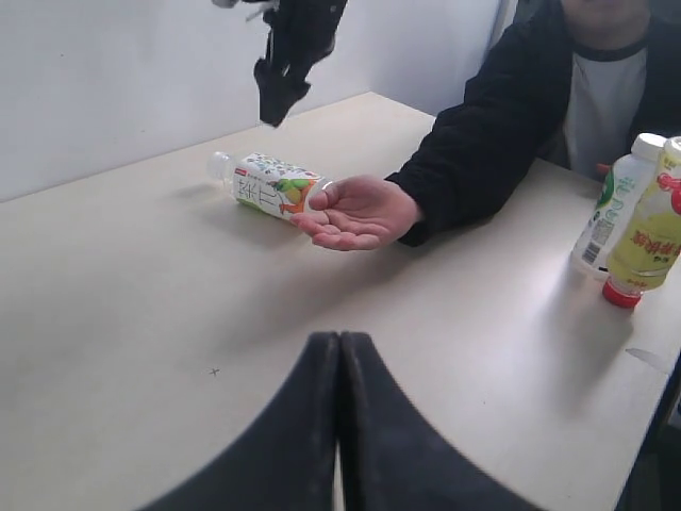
quick q: the spot at x=201, y=55 under 30 cm from the cam? Return a boolean.
=> False
How far is the spot at x=247, y=457 from where the picture was taken?
=> Approximately 6.9 cm
Range to the spot at x=219, y=480?
=> Approximately 6.3 cm
Determine whether the spot at x=533, y=319 is located at a distance greater than 40 cm from the camera. Return a boolean.
=> True
From this vantage point, how far off is the spot at x=318, y=120?
=> Approximately 97.0 cm
Tell me if the spot at x=195, y=67 is nearer to the camera than 30 cm. Return a boolean.
=> False
what's the real distance the spot at x=250, y=172 to the spot at x=318, y=120
=> Approximately 34.2 cm
Please tell me the depth of the spot at x=250, y=172 as seen from the camera.
=> Approximately 66.4 cm
